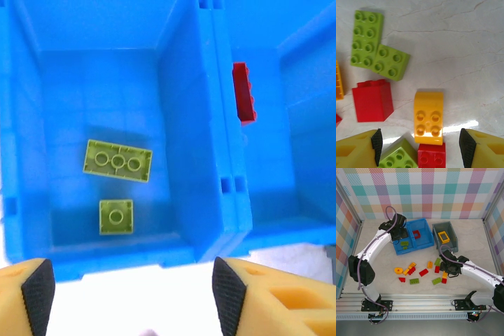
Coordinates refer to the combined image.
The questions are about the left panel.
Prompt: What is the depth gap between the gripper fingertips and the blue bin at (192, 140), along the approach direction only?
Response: The blue bin at (192, 140) is 150 mm ahead.

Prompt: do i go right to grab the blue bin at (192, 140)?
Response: yep

